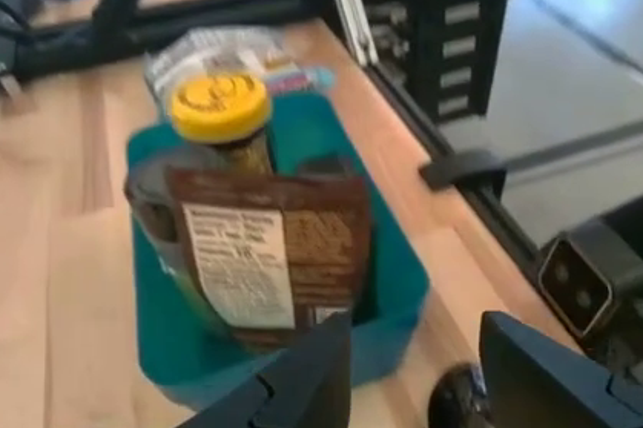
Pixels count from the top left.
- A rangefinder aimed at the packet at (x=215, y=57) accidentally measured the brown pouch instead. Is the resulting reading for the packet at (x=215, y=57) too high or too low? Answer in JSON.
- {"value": "too low"}
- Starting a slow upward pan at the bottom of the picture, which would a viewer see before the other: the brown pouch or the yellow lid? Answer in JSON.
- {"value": "the brown pouch"}
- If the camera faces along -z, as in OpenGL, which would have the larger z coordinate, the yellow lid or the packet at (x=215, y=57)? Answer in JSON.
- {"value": "the yellow lid"}
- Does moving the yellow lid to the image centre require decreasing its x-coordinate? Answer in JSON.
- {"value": "no"}
